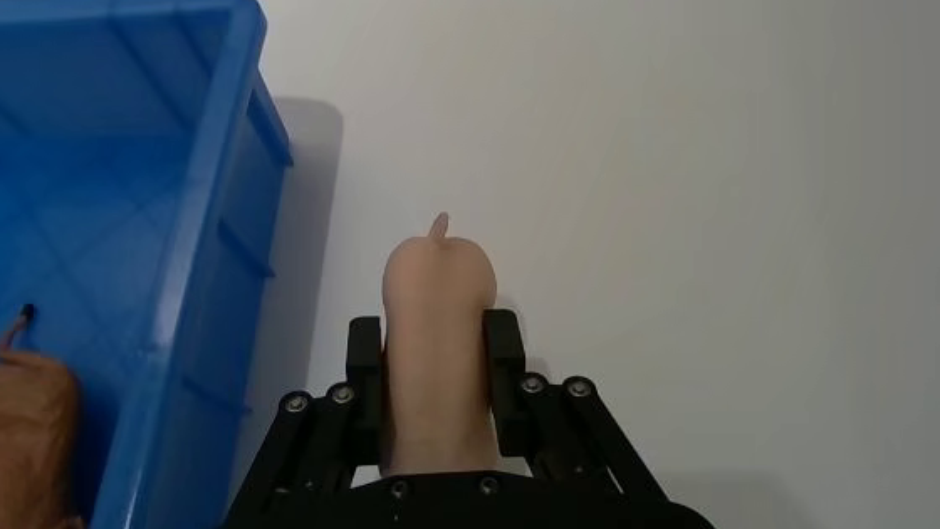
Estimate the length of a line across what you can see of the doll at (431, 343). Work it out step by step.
True size ≈ 2.3 cm
Edge pixels: (387, 344), (483, 342)
Size in the image = √((483 - 387)² + (344 - 342)²) = 96 px
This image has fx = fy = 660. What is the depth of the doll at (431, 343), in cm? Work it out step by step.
Distance = focal length × true size / size in the image = 660 × 2.3 / 96 = 15.8 cm
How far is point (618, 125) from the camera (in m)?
0.261
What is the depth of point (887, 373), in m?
0.204
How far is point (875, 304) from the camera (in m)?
0.215
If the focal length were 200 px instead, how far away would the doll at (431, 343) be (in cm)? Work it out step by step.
Distance = focal length × true size / size in the image = 200 × 2.3 / 96 = 4.8 cm
